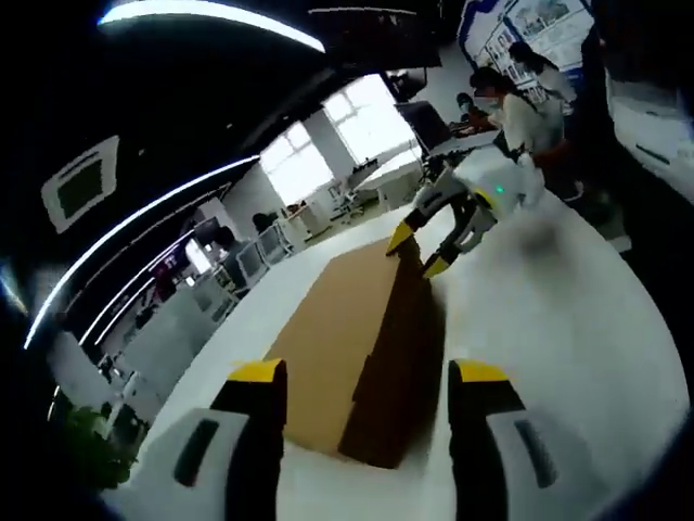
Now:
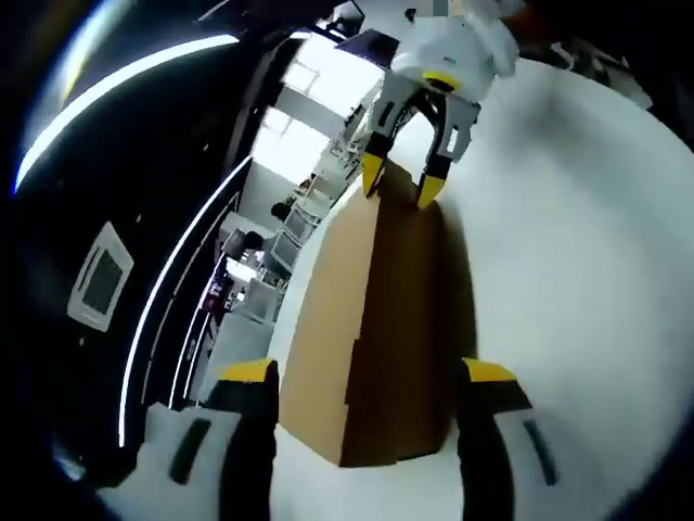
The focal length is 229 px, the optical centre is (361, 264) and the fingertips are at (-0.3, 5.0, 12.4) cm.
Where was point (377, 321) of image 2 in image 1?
[385, 347]
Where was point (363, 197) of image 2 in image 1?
[383, 253]
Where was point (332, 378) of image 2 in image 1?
[339, 382]
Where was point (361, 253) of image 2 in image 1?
[379, 294]
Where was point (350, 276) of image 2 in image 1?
[365, 308]
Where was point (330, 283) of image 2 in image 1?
[333, 307]
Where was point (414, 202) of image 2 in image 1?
[420, 272]
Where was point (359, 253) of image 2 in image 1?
[377, 293]
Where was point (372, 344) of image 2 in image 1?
[379, 362]
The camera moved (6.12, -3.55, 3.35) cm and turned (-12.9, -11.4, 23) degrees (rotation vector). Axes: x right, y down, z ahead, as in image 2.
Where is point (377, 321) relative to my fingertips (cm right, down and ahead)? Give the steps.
Match in image 1: (385, 347)
Lens distortion: small
With the camera's turn undone = (385, 347) rotated by (12.9, 11.4, -23) degrees = (450, 271)
Parallax in x = 450 − 377 = 73 px
Pixels from centre = 450 − 361 = 89 px
Depth = (focal length × move right − pixels from centre × move ahead) ÷ parallax = (229 × 6.12 − 89 × 3.35) ÷ 73 = (1401.48 − 298.15) ÷ 73 = 1103.33 ÷ 73 = 15.1 cm
Right of the camera = (x − centre x) × depth ÷ focal length = (377 − 361) × 15.1 ÷ 229 = 1.1 cm
Down from the camera = (y − centre y) × depth ÷ focal length = (321 − 264) × 15.1 ÷ 229 = 3.8 cm
From the fingertips = (right, down, depth) − fingertips = (1.1, 3.8, 15.1) − (-0.3, 5.0, 12.4) = (1.4, -1.2, 2.7) cm
Would the fingertips close on that exact spot? no
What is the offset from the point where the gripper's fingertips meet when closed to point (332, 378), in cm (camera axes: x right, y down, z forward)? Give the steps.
Match in image 1: (339, 382)
Lens distortion: small
With the camera's turn undone = (339, 382) rotated by (12.9, 11.4, -23) degrees = (419, 316)
Parallax in x = 419 − 332 = 87 px
Pixels from centre = 419 − 361 = 58 px
Depth = (focal length × move right − pixels from centre × move ahead) ÷ parallax = (229 × 6.12 − 58 × 3.35) ÷ 87 = (1401.48 − 194.3) ÷ 87 = 1207.18 ÷ 87 = 13.9 cm
Right of the camera ≈ -2.0 cm
Down from the camera ≈ 7.7 cm
From the fingertips = (right, down, depth) − fingertips = (-2.0, 7.7, 13.9) − (-0.3, 5.0, 12.4) = (-1.7, 2.7, 1.5) cm
Would the fingertips close on that exact spot? no
